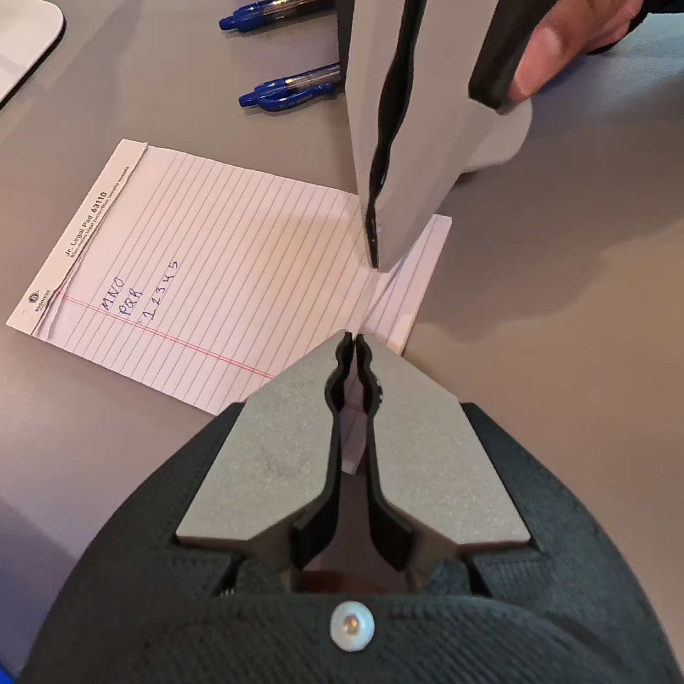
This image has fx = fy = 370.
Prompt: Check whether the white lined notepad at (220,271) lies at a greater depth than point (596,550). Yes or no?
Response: yes

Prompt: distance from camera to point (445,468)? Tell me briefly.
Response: It's about 7.5 centimeters away.

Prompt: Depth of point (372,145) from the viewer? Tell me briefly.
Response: About 13.4 centimeters from the camera.

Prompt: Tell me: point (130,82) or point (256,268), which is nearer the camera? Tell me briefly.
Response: Point (256,268), I think.

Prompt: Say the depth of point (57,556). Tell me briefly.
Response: It's 16.3 centimeters away.

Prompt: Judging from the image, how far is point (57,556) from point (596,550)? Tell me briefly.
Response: Straight line: 20.8 centimeters.

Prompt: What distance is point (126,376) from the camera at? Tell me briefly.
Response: Looks like 18.8 centimeters.

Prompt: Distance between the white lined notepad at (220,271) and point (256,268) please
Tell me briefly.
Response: They're about 1.9 centimeters apart.

